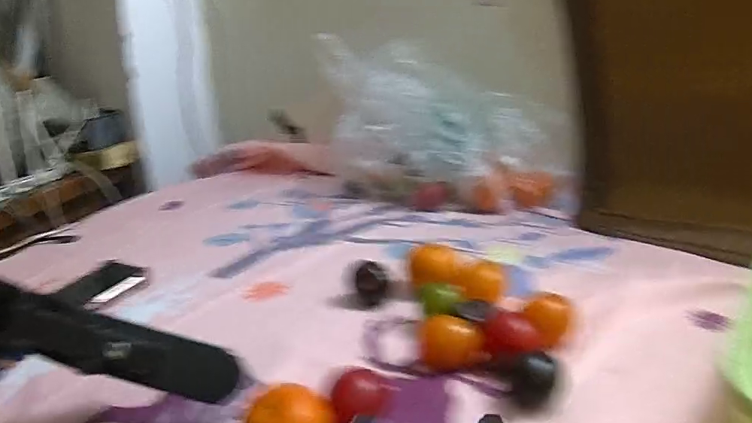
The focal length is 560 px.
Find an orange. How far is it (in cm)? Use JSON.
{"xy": [288, 416], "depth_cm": 19.6}
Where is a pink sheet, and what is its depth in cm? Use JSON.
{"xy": [250, 260], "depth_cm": 44.4}
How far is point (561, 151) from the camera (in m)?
0.539
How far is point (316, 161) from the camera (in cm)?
73.5
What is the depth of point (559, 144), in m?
0.537
